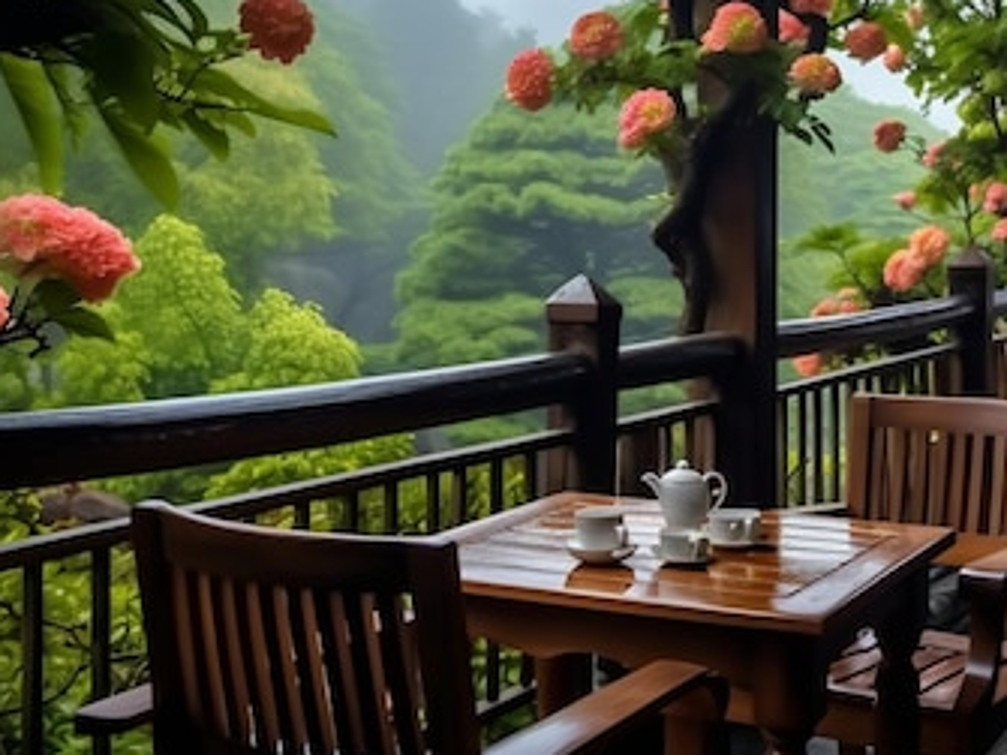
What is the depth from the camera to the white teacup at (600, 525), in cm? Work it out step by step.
Edges: (574, 527), (627, 528)
Physical size across the view ≈ 8.0 cm
Size in the image = √((627 − 574)² + (528 − 527)²) = 53 px
Focal length ≈ 1560 px
Depth = focal length × physical size ÷ size in the image = 1560 × 8.0 ÷ 53 = 235.5 cm
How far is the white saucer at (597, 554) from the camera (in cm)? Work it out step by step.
Edges: (566, 548), (635, 551)
Physical size across the view ≈ 10.5 cm
Size in the image = √((635 − 566)² + (551 − 548)²) = 69 px
Depth = focal length × physical size ÷ size in the image = 1560 × 10.5 ÷ 69 = 237.4 cm
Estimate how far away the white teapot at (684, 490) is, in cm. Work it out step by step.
Edges: (643, 482), (727, 482)
Physical size across the view ≈ 13.2 cm
Size in the image = 727 − 643 = 84 px
Depth = focal length × physical size ÷ size in the image = 1560 × 13.2 ÷ 84 = 245.1 cm
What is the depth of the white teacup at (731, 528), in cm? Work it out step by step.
Edges: (707, 528), (761, 528)
Physical size across the view ≈ 8.6 cm
Size in the image = 761 − 707 = 54 px
Depth = focal length × physical size ÷ size in the image = 1560 × 8.6 ÷ 54 = 248.4 cm
